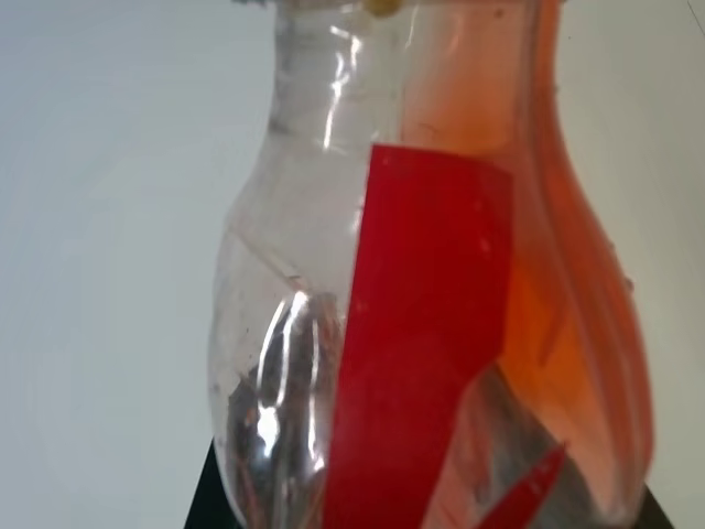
Operator: Let me know the depth of the point at x=390, y=444. (in millimeters) Answer in a sentence.
Robot: Seen from the camera, the point at x=390, y=444 lies at a depth of 67mm.
Operator: Tell me the distance from the viewpoint to the point at x=650, y=421. (in millimeters) Answer in a sentence.
Robot: The point at x=650, y=421 appears at a camera distance of 248mm.
Operator: For the point at x=357, y=400 and the point at x=227, y=224, whose distance to the camera is larger? Answer in a sentence.
Robot: In this photo, of the point at x=357, y=400 and the point at x=227, y=224, the more distant one is the point at x=227, y=224.
